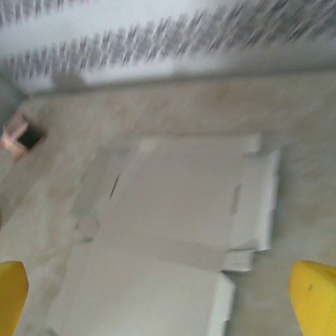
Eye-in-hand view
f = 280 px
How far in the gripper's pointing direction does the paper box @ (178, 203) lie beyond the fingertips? approximately 10.0 inches
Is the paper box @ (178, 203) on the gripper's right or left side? right
